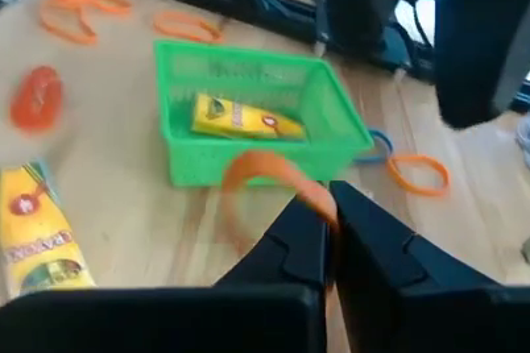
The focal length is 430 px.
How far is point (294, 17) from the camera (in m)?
0.527
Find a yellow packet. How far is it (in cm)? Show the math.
Location: (245, 121)
Opposite edges: (193, 112), (303, 130)
Size in pixels = sqrt((303 - 193)^2 + (130 - 112)^2) = 111 px
Actual size ≈ 9.7 cm
Distance from the camera = focal length * actual size / size in pixels = 430 * 9.7 / 111 = 37.6 cm
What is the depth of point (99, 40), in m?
0.404
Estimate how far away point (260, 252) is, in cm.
6.7
